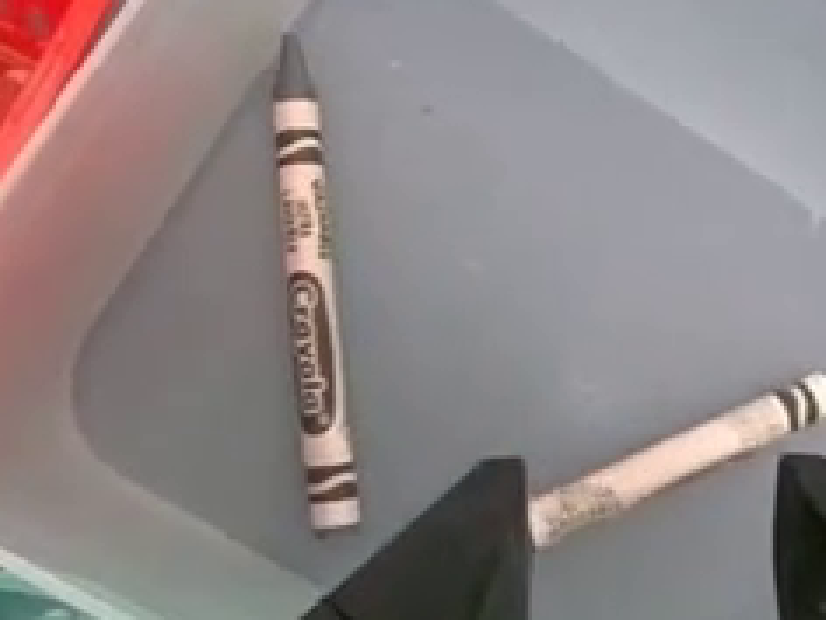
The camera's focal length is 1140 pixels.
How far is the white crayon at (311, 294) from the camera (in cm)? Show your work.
Real span ~ 8.8 cm
Edges: (286, 40), (336, 531)
Span in the image = sqrt((336 - 286)**2 + (531 - 40)**2) = 494 px
Depth = focal length * real span / span in the image = 1140 * 8.8 / 494 = 20.3 cm
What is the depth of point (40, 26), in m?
0.188
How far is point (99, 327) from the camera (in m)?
0.200
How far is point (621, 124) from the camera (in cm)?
22.0
